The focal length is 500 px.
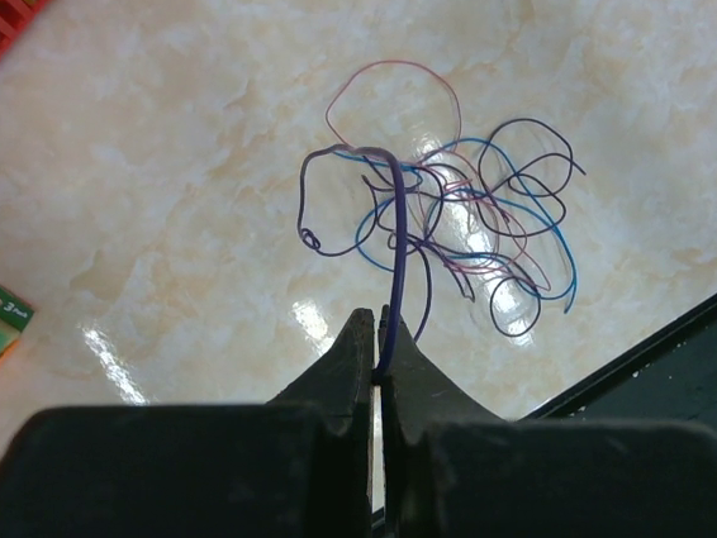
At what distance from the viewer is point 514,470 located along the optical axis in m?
0.031

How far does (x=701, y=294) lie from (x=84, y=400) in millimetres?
478

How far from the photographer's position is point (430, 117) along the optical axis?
35.1 centimetres

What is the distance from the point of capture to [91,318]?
0.326 m

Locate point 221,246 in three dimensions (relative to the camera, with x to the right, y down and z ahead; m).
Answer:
(-0.092, -0.016, 0.336)

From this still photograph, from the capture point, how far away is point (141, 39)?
315mm

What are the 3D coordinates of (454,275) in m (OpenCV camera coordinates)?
(0.071, 0.005, 0.365)

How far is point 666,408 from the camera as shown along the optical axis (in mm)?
402

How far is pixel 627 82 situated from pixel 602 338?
203mm

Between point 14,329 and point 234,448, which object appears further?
point 14,329

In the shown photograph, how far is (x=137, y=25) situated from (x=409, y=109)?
18.6 centimetres

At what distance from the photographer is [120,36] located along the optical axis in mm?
313

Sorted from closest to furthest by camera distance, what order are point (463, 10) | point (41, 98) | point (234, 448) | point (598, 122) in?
point (234, 448), point (41, 98), point (463, 10), point (598, 122)

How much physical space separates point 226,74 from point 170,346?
185 millimetres

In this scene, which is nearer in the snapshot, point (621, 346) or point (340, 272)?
point (340, 272)

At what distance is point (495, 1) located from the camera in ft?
1.151

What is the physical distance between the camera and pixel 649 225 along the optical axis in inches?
15.30

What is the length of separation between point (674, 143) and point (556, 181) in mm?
110

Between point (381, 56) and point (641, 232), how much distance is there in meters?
0.247

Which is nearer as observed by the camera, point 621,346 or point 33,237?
point 33,237

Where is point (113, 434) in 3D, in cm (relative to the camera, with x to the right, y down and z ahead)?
(-1.7, 1.1, 3.4)

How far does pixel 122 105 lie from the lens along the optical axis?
317mm

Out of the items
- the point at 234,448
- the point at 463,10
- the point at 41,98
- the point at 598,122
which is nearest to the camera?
the point at 234,448
